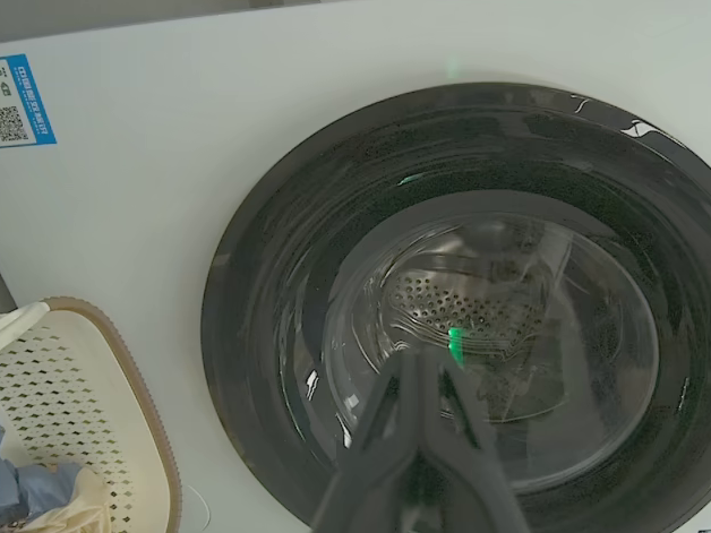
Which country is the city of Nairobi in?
Kenya

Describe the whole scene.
A white front-loading machine with a round, dark-rimmed glass door fills most of the view, and a perforated metal drum shows through the glass. A dark gripper reaches in from the bottom, with a small green light visible near its tip. At the left are a blue and white sticker with a QR code and a cream basket holding blue and cream fabric.

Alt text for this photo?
A gripper in front of the round, dark-rimmed door of a white washing machine, with a laundry basket at the left.

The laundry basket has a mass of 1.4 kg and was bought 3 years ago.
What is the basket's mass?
The basket's mass is 1.4 kg.

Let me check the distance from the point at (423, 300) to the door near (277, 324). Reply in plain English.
The vector from the point at (423, 300) to the door near (277, 324) has a length of 12.7 centimeters.

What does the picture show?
It shows a gripper in front of a front-loading washing machine's round glass door, with a cream basket of clothes to the left.

